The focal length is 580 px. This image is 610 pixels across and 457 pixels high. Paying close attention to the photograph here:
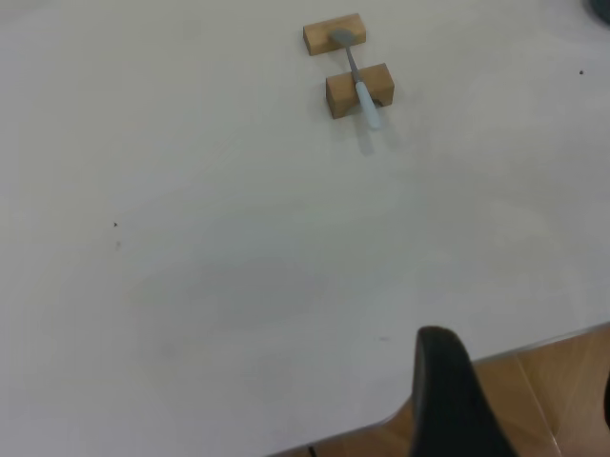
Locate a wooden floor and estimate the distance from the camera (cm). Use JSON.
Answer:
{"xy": [543, 400], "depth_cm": 110.6}

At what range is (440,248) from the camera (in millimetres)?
512

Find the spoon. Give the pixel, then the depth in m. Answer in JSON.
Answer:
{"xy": [360, 82], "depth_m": 0.556}

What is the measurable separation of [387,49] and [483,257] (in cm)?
25.2

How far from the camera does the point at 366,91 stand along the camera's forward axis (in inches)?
21.74

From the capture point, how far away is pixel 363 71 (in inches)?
22.33

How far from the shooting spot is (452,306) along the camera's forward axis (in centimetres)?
48.8

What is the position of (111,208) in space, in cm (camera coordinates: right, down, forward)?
(-18.5, -2.5, 54.4)

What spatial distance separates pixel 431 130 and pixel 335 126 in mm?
93

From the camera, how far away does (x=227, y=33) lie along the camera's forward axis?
0.636 metres

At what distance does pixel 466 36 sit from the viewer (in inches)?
24.39

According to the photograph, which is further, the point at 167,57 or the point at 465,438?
the point at 167,57

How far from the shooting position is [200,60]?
621mm

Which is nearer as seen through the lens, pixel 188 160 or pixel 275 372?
pixel 275 372

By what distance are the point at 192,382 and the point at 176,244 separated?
0.126 m

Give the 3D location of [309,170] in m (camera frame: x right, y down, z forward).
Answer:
(-0.002, -0.062, 0.554)

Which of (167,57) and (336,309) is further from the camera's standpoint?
(167,57)

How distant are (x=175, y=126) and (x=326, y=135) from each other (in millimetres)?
151

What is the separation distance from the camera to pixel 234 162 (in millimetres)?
561
